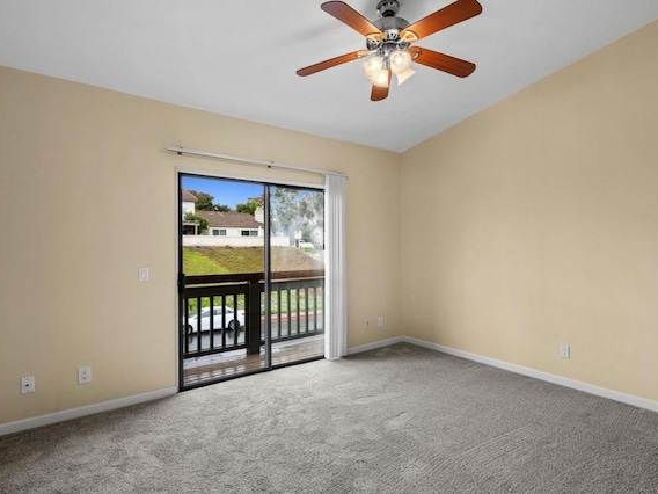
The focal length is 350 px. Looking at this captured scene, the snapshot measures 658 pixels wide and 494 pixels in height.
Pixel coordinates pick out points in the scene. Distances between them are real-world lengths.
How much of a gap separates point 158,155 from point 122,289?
4.00ft

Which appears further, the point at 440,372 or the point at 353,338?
the point at 353,338

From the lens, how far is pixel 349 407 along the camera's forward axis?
9.53 ft

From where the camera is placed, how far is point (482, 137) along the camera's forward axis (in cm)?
393

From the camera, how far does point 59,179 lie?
2790mm

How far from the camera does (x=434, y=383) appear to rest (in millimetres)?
3377

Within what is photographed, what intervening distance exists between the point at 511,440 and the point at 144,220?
11.1ft

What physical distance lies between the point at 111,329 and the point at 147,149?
159 centimetres

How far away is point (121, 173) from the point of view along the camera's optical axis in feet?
9.93

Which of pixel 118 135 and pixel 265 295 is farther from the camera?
pixel 265 295

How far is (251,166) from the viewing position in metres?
3.71

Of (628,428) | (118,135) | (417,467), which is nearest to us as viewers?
(417,467)

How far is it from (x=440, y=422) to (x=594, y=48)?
343 centimetres

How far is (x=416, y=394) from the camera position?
312 cm

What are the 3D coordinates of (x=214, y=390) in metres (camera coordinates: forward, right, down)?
(3.32, -1.07, 1.35)

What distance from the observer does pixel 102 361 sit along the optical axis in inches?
115

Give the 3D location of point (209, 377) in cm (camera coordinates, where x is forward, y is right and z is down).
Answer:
(358, -122, 133)

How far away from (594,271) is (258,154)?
344cm

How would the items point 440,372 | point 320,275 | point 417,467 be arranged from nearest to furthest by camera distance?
point 417,467 → point 440,372 → point 320,275

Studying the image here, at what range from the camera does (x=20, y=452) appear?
2.35 metres

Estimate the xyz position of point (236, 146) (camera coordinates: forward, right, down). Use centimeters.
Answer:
(362, -95, -104)

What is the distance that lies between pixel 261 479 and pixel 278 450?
11.5 inches

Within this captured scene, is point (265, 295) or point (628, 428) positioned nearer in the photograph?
point (628, 428)
